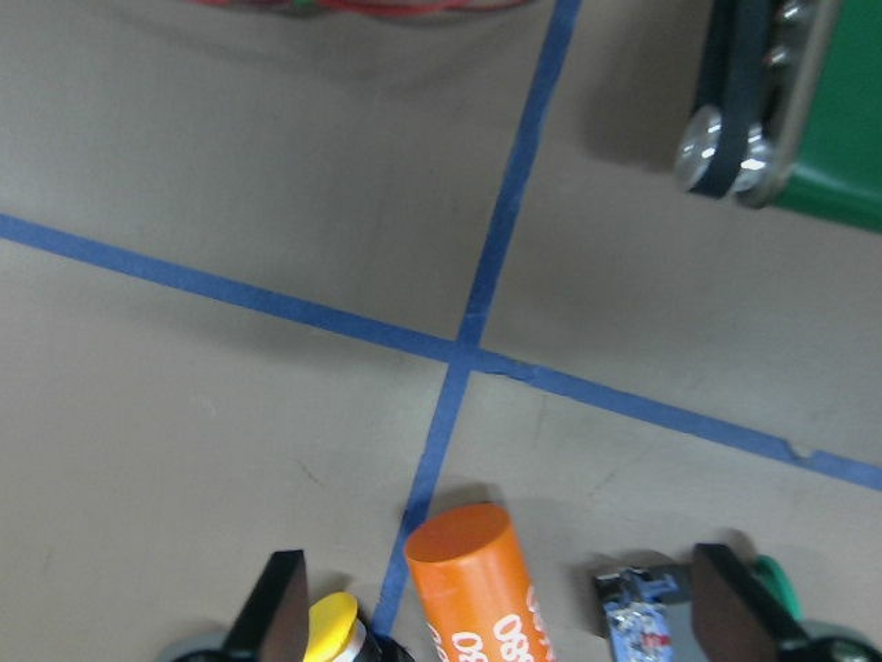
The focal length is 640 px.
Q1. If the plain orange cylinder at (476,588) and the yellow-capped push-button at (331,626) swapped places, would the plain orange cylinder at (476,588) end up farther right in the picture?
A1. No.

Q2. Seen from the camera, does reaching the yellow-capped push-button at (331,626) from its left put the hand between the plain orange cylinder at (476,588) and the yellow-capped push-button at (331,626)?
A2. No.

